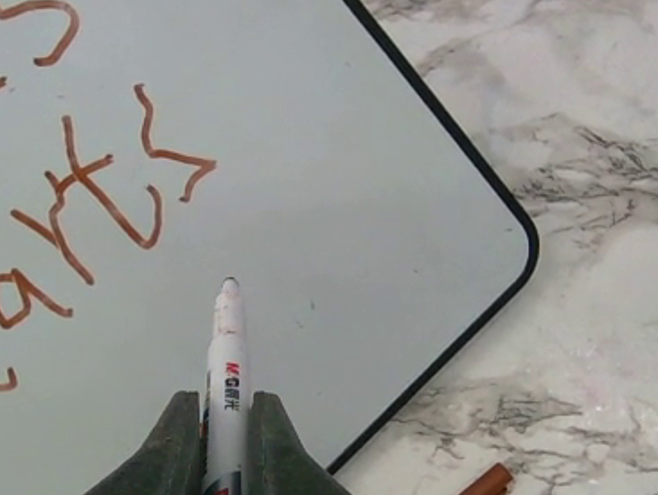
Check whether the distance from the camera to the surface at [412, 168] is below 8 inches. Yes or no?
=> No.
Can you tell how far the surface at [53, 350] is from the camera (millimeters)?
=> 304 millimeters.
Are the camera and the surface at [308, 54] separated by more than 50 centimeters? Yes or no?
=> No.
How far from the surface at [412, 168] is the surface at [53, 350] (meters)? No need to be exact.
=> Roughly 0.19 meters.
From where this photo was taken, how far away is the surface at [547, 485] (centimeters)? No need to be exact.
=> It's roughly 35 centimeters from the lens.
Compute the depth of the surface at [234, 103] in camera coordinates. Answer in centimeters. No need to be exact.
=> Looks like 31 centimeters.
